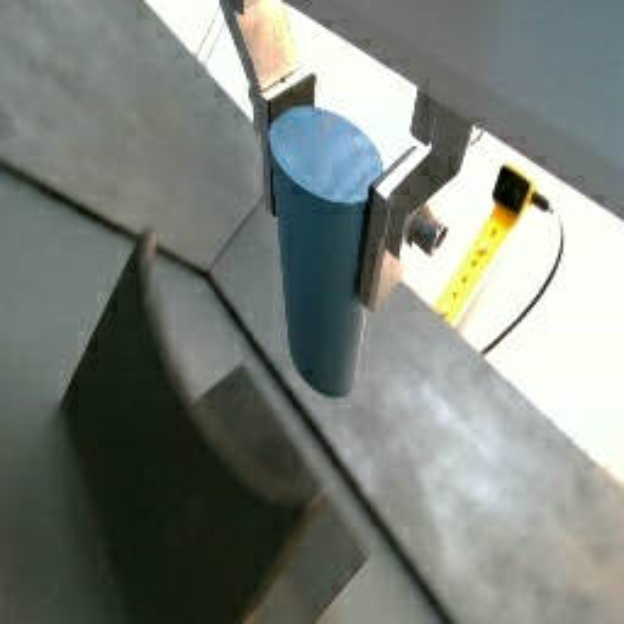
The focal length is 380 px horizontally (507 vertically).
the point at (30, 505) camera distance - 0.136 metres.
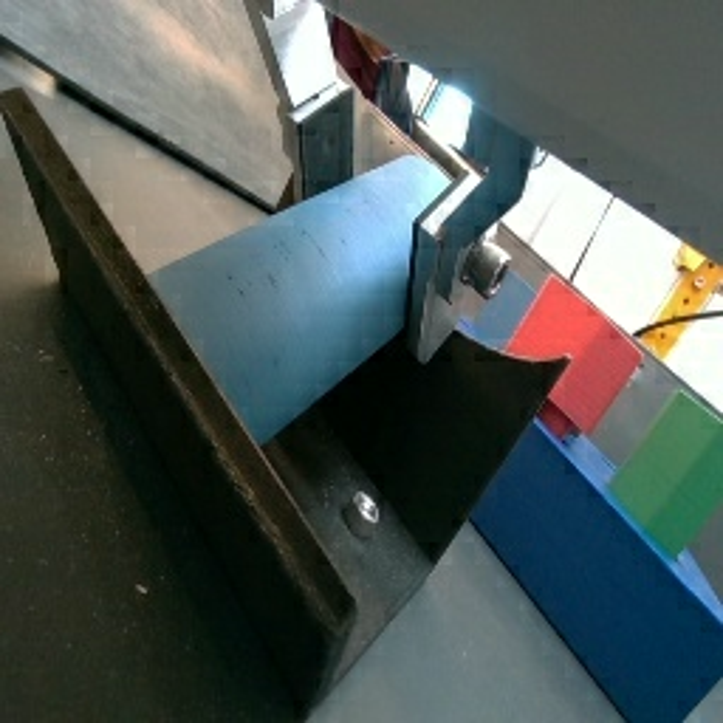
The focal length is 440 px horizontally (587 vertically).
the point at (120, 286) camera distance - 0.079 metres.
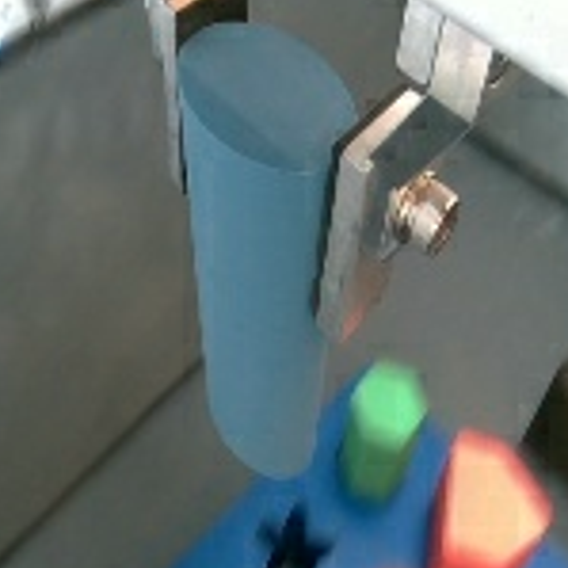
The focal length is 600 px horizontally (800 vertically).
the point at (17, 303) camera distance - 0.388 metres.
